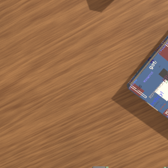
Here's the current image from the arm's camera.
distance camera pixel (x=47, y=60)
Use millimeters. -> 228 mm
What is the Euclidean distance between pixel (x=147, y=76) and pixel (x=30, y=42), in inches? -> 5 in
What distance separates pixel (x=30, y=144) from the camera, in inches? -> 10 in
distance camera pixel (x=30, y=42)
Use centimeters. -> 22 cm
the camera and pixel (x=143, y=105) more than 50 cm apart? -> no
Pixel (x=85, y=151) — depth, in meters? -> 0.26 m
